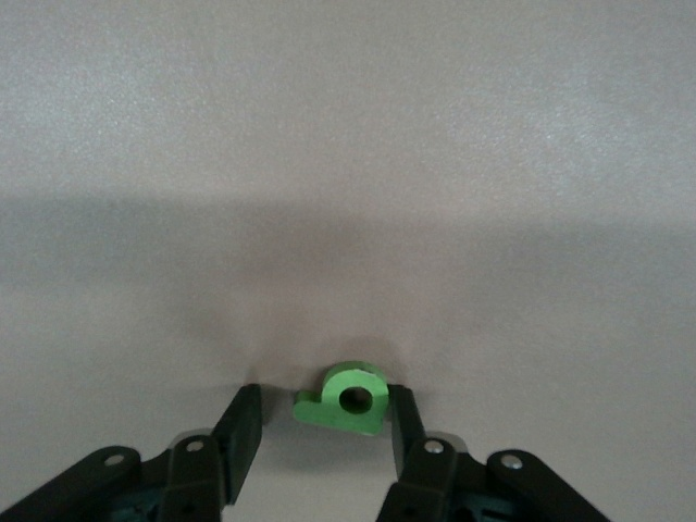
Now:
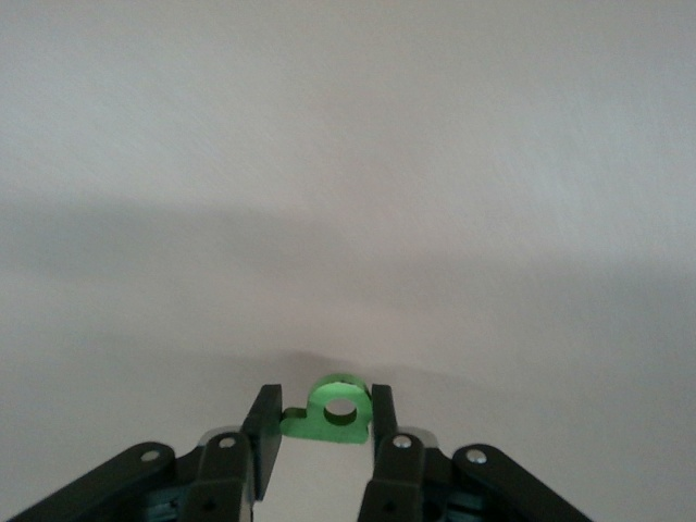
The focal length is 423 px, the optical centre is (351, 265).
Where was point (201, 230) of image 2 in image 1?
[45, 65]
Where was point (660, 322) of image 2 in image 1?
[661, 148]
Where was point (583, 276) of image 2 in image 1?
[560, 93]
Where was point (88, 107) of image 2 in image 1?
out of view
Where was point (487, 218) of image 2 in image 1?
[430, 19]
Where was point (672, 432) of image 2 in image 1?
[679, 292]
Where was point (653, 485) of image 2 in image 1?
[656, 361]
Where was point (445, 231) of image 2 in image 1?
[375, 41]
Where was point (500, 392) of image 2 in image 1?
[464, 258]
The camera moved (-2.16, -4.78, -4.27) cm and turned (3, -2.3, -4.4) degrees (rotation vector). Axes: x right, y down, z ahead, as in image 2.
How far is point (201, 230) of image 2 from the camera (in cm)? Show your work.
Match in image 1: (45, 65)
Lens distortion: small
With the camera's turn undone = (45, 65) rotated by (-3, 2.3, 4.4) degrees = (91, 75)
Shift in y = 75 - 230 = -155 px
Pixels from centre = 75 - 265 = -190 px
Depth = (focal length * move down - pixels from centre * move ahead) / shift = (423 * (-4.78) - (-190) * (-4.27)) / (-155) = (-2021.94 - 811.3) / (-155) = -2833.24 / (-155) = 18.3 cm
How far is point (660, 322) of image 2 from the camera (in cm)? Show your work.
Match in image 1: (661, 148)
Lens distortion: small
With the camera's turn undone = (661, 148) rotated by (-3, 2.3, 4.4) degrees = (691, 193)
Shift in y = 193 - 322 = -129 px
Pixels from centre = 193 - 265 = -72 px
Depth = (focal length * move down - pixels from centre * move ahead) / shift = (423 * (-4.78) - (-72) * (-4.27)) / (-129) = (-2021.94 - 307.44) / (-129) = -2329.38 / (-129) = 18.1 cm
